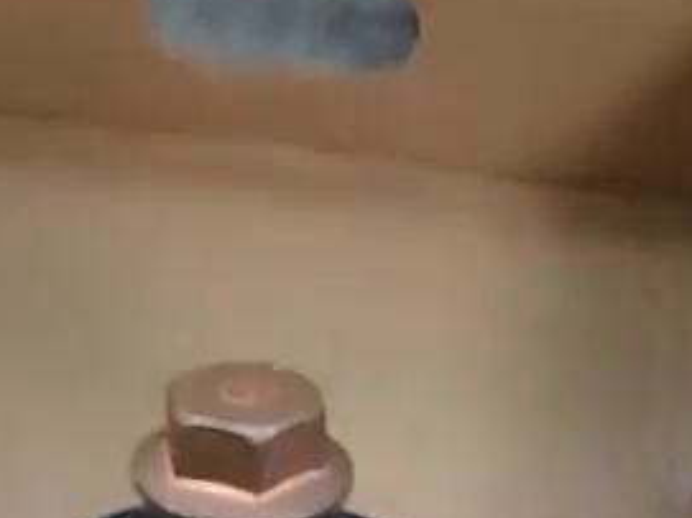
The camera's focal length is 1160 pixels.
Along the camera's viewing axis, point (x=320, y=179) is 24.8 centimeters out.
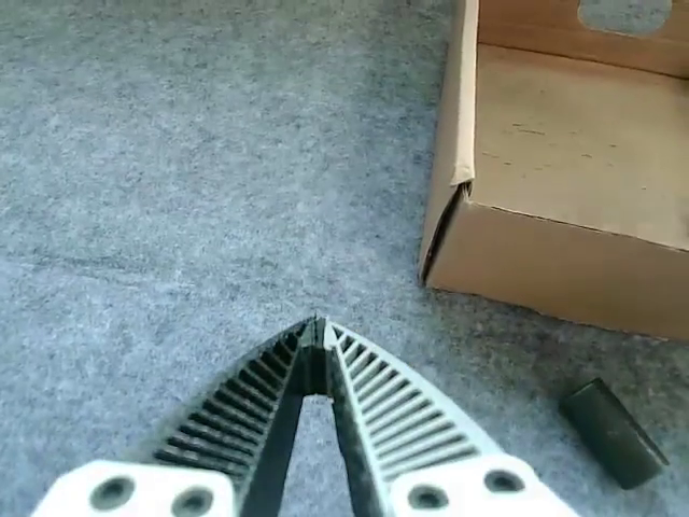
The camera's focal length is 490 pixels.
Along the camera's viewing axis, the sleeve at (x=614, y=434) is 15.8 centimeters out.
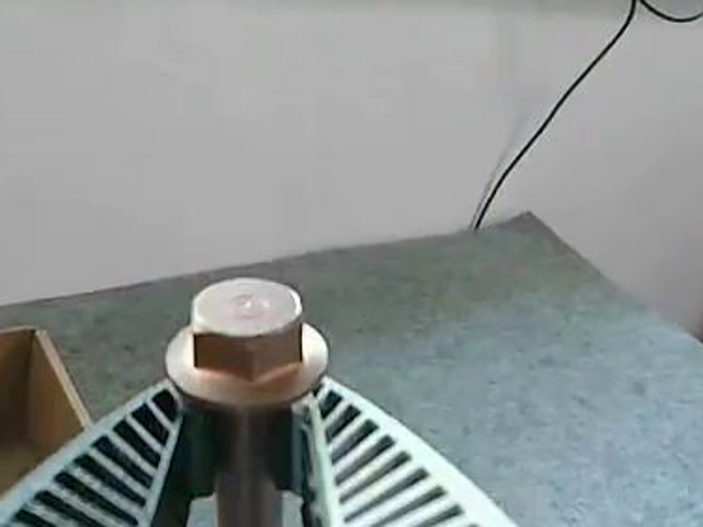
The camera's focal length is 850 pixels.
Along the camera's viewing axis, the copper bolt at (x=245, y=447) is 11.5 centimeters out.
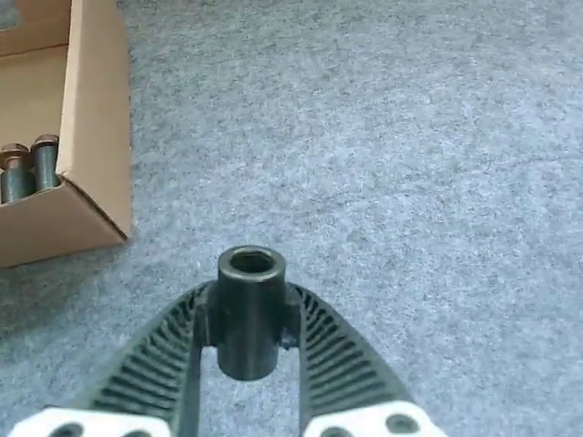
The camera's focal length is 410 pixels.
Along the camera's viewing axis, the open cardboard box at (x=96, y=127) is 21.1 centimeters out.
